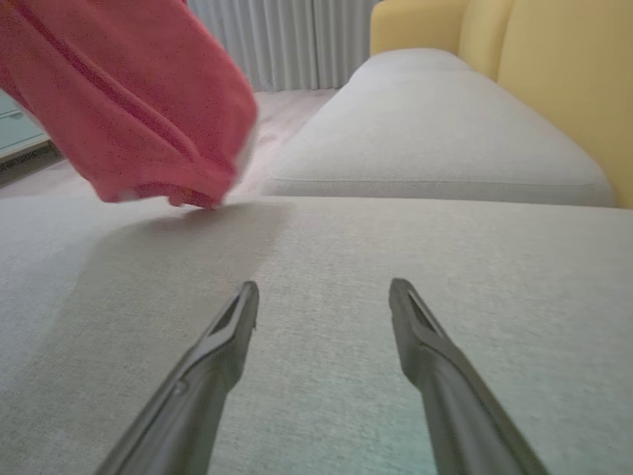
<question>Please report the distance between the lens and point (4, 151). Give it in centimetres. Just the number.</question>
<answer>170.4</answer>
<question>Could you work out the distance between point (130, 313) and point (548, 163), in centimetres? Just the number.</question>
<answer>55.1</answer>
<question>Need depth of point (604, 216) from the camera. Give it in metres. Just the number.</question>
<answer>0.293</answer>
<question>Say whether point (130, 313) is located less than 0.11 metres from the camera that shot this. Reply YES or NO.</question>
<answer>NO</answer>
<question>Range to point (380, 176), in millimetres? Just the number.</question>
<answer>502</answer>
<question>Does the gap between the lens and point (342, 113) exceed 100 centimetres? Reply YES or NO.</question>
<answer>NO</answer>
